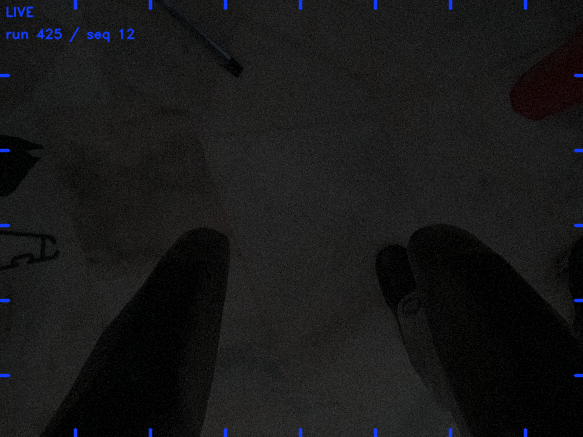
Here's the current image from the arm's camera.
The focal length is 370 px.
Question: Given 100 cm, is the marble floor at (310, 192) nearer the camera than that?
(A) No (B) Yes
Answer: (B) Yes

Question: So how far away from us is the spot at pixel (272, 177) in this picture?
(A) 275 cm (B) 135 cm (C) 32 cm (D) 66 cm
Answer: (D) 66 cm

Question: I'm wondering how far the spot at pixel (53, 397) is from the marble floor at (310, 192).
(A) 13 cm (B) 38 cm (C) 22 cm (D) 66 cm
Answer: (D) 66 cm

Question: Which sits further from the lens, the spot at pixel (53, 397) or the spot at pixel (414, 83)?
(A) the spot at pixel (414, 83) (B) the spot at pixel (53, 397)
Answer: (B) the spot at pixel (53, 397)

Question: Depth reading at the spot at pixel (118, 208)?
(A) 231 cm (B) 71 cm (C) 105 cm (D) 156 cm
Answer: (B) 71 cm

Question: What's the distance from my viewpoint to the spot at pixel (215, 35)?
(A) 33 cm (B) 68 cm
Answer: (B) 68 cm

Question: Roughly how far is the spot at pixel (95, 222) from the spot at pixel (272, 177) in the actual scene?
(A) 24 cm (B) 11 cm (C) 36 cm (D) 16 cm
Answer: (C) 36 cm

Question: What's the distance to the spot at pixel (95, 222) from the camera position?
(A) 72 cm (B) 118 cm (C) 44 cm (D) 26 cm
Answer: (A) 72 cm

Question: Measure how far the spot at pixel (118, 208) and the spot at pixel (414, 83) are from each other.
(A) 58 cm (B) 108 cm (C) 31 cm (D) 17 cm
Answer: (A) 58 cm

